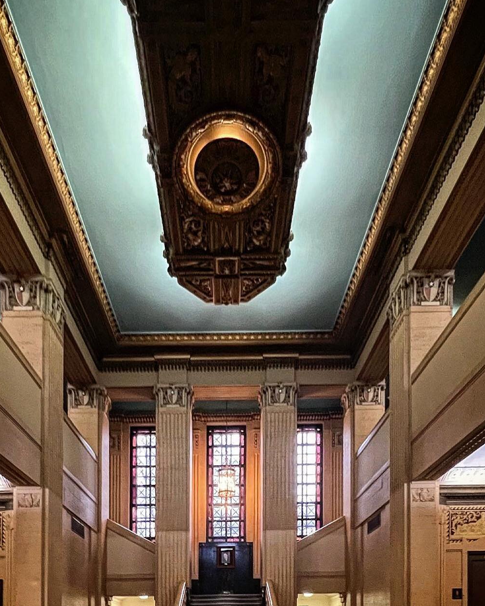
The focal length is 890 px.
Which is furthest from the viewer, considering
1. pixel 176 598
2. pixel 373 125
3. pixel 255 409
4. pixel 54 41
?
pixel 255 409

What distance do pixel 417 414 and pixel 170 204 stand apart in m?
4.65

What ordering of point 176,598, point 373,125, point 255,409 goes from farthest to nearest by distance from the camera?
point 255,409 → point 176,598 → point 373,125

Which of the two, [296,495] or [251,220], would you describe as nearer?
[251,220]

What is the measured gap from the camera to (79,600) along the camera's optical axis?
1658 cm

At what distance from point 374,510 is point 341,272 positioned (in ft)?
14.4

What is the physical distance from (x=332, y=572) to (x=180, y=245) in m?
10.1

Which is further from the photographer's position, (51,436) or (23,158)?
(51,436)

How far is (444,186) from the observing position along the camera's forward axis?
10.8m

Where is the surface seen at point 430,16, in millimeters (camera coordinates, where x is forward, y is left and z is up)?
(8618, -1784, 2714)

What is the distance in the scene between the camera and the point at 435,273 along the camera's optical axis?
1282 centimetres

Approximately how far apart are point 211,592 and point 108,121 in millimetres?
14436

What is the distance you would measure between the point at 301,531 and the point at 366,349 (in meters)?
8.27

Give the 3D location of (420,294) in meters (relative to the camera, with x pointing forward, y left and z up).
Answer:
(12.83, -2.54, 0.12)

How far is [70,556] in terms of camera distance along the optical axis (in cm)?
1567

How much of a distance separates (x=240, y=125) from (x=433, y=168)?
2936mm

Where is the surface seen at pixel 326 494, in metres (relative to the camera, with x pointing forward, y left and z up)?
(23.38, -2.22, -5.05)

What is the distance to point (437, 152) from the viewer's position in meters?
10.7

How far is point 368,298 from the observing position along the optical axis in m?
15.8

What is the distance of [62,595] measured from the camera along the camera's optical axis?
14.2 metres

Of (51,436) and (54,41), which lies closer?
(54,41)

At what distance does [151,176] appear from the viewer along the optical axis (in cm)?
1165

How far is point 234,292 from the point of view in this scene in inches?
495
